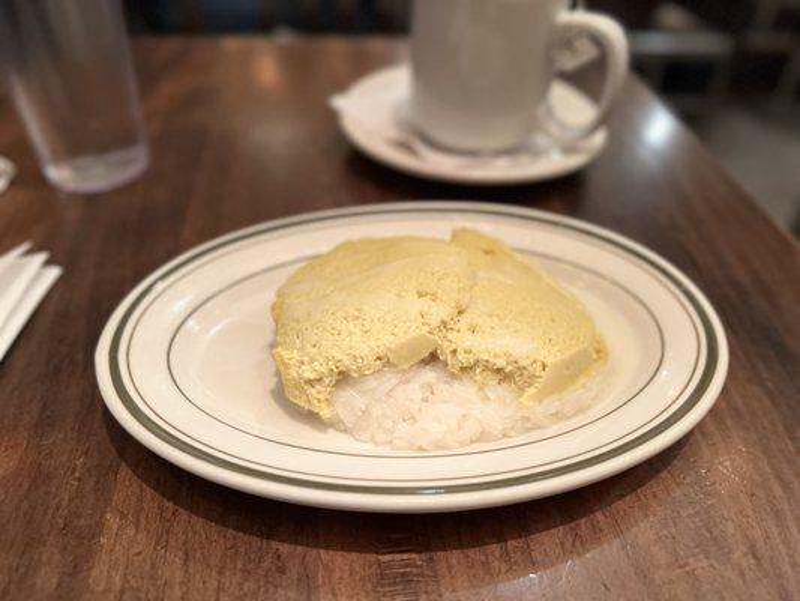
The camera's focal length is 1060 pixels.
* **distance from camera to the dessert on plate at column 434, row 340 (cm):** 39.3
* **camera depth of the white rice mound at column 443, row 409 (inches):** 15.3
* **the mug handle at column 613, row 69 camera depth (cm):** 57.6
